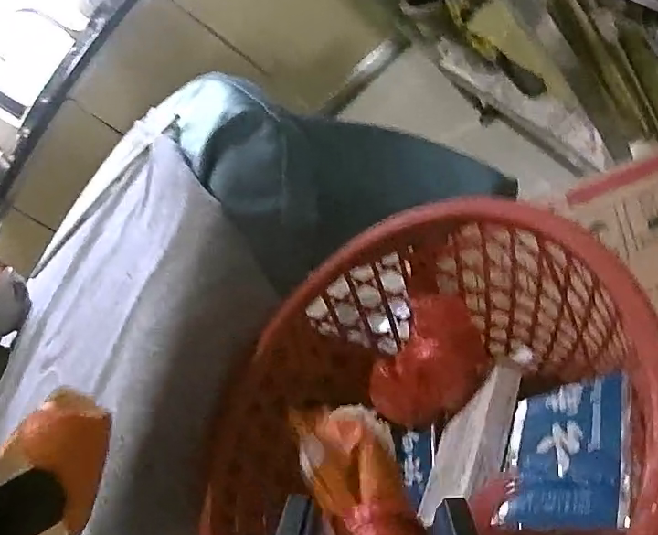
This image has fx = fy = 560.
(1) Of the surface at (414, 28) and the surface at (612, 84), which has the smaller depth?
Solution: The surface at (612, 84)
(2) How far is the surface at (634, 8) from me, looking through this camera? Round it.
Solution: 0.37m
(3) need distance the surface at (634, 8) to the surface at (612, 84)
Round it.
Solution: 0.13m
